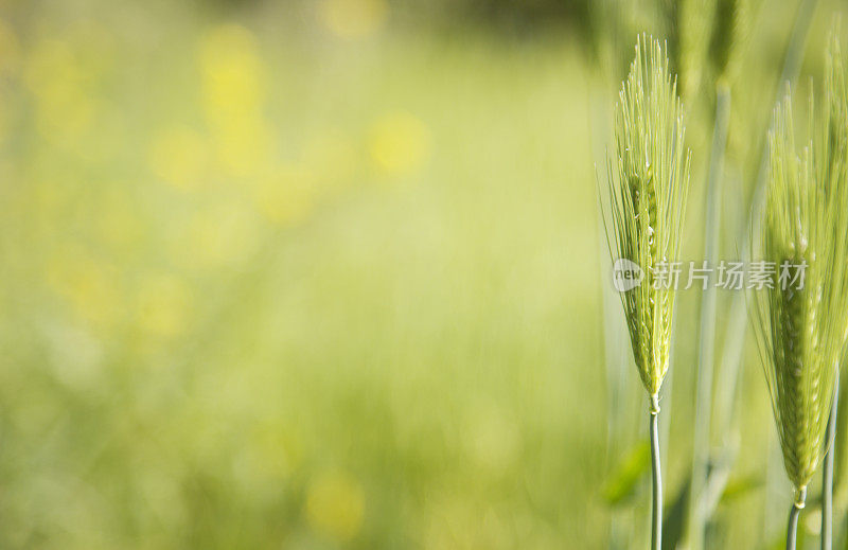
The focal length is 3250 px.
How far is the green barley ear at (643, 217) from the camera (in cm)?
93.2
